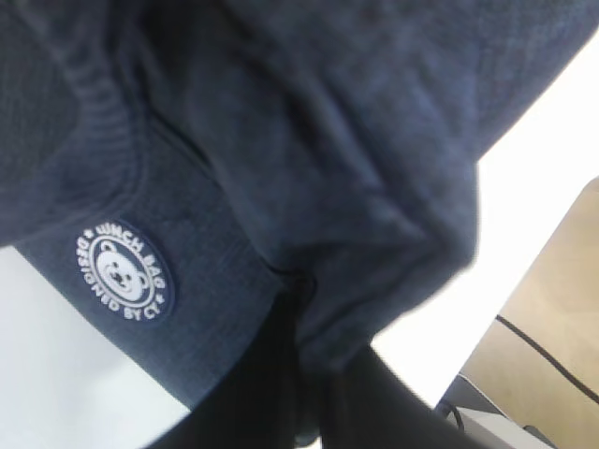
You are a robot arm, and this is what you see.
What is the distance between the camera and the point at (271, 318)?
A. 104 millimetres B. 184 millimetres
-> A
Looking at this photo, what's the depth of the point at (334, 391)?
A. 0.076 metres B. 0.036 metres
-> A
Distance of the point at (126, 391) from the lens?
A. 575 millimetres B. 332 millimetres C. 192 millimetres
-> C
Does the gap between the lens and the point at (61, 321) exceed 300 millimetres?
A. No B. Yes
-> A
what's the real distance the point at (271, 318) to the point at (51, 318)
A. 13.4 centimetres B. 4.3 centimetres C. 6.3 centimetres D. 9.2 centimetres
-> A
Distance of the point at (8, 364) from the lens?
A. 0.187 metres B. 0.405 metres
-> A
